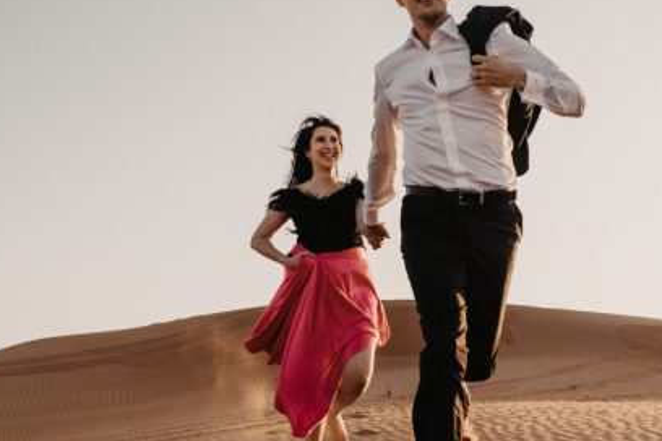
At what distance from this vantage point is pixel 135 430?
12.0 m

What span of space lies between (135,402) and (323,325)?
48.4 ft

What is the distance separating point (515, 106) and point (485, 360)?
1220 mm

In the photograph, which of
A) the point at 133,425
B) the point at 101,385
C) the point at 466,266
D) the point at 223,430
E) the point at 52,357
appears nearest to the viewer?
the point at 466,266

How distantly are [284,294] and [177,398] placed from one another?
14384 millimetres

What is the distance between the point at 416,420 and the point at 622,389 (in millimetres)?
14564

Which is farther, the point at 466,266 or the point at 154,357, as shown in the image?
the point at 154,357

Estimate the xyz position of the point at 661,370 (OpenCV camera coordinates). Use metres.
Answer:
(9.71, 4.40, 19.32)

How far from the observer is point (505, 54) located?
9.82ft

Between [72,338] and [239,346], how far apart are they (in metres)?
9.25

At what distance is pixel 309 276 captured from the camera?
4.62 metres

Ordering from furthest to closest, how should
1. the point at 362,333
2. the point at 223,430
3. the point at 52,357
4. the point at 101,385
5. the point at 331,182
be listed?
the point at 52,357, the point at 101,385, the point at 223,430, the point at 331,182, the point at 362,333

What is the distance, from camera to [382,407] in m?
11.2

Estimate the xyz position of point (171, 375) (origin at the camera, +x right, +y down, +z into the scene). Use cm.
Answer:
(-479, 467, 2050)

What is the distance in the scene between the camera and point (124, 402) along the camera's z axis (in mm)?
17640

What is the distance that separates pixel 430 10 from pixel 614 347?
22666 mm

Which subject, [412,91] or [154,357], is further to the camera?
[154,357]

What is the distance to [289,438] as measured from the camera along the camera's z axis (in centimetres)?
768

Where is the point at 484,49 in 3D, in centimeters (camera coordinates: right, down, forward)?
(68, -76, 303)

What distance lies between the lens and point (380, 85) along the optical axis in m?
3.42

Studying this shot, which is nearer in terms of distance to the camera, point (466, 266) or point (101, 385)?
point (466, 266)

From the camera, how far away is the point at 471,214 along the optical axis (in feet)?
9.71

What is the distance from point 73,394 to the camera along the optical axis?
18.3 meters
